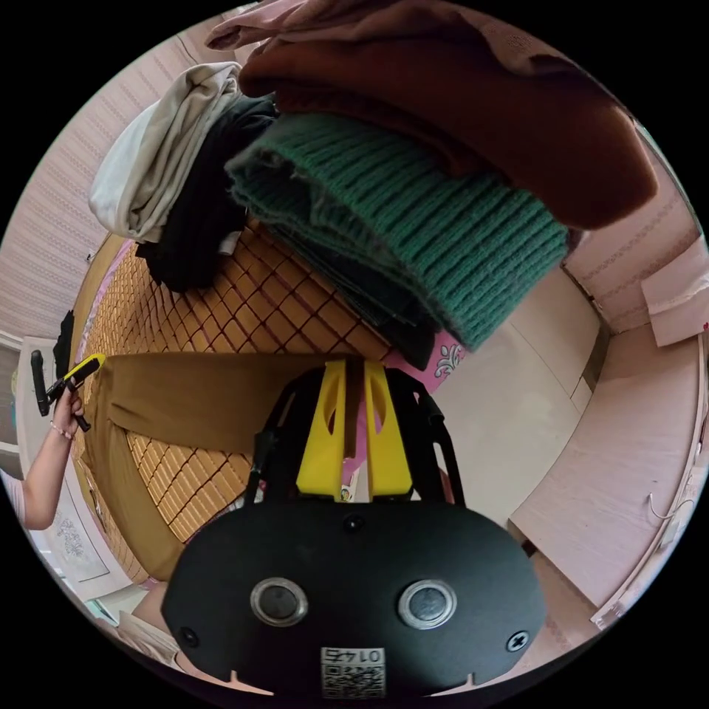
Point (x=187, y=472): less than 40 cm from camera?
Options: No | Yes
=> Yes
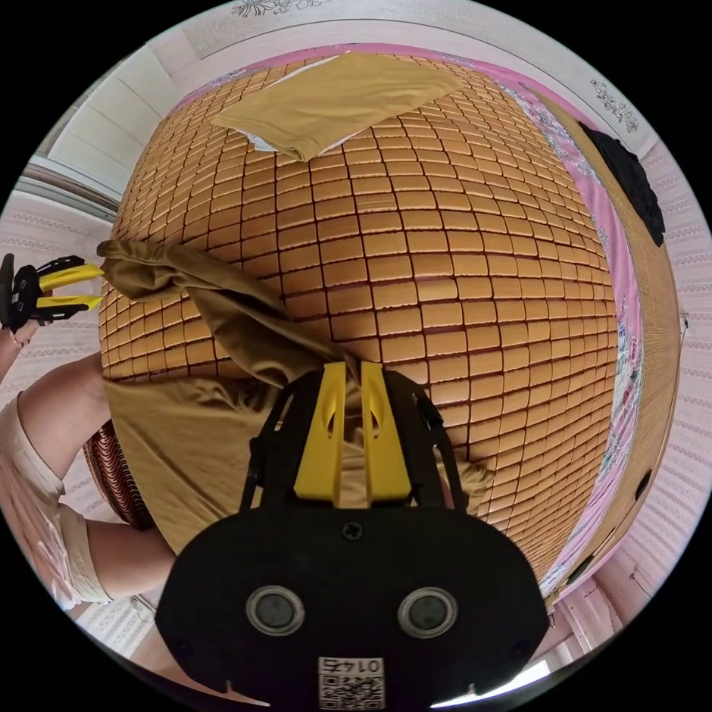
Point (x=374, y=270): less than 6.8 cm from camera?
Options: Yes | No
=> No
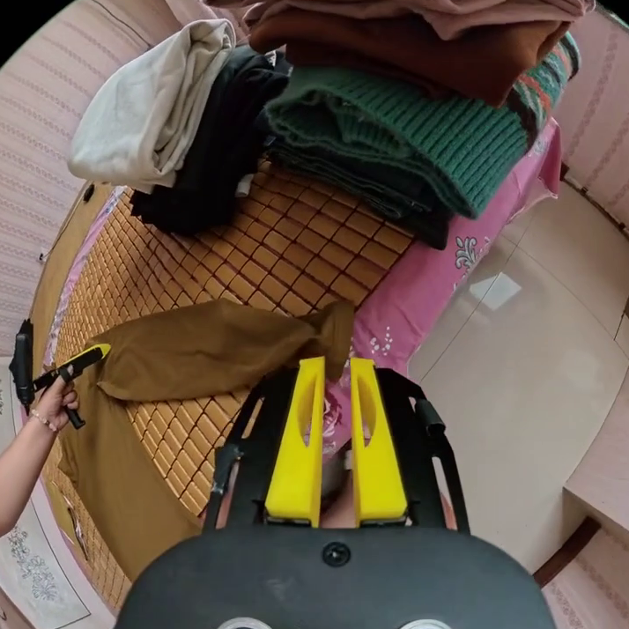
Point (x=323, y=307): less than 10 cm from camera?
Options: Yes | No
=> No
